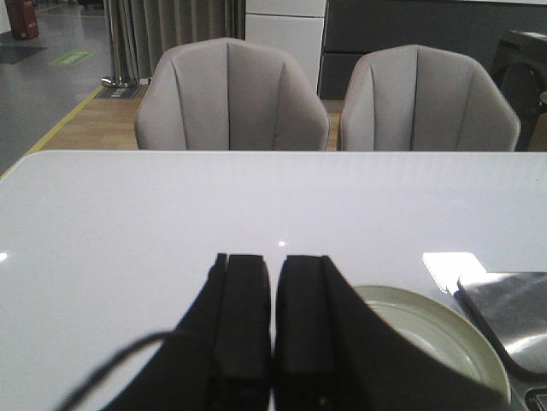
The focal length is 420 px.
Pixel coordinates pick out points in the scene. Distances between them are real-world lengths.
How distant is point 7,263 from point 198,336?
0.589 metres

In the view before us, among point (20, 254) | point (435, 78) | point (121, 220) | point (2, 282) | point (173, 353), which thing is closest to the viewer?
point (173, 353)

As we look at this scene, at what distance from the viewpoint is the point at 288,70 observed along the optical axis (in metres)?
1.128

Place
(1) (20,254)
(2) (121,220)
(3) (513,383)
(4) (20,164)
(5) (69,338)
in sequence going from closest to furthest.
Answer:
(3) (513,383) → (5) (69,338) → (1) (20,254) → (2) (121,220) → (4) (20,164)

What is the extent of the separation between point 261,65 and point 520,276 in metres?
0.828

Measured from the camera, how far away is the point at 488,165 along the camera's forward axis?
2.909 ft

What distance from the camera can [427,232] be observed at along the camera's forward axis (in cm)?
65.2

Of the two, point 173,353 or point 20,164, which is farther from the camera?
point 20,164

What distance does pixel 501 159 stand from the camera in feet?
3.008

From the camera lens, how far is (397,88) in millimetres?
1199

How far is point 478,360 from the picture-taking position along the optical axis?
1.385 feet

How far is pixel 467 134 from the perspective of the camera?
46.72 inches

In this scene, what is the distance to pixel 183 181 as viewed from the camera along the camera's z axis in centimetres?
77.2

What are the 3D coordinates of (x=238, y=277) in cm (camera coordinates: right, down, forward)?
(-0.8, 2.1, 9.8)

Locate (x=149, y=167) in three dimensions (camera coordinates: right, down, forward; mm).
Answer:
(-241, -37, 815)

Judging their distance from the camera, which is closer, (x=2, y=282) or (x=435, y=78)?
(x=2, y=282)

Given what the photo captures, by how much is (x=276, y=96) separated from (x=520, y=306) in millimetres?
814

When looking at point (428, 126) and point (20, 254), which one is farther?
point (428, 126)

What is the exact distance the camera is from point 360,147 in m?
1.164

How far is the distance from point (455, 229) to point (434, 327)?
0.803ft

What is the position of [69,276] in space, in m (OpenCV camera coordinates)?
(-0.260, 0.114, 0.537)

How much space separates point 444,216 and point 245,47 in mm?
717

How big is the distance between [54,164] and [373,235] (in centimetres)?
60.8
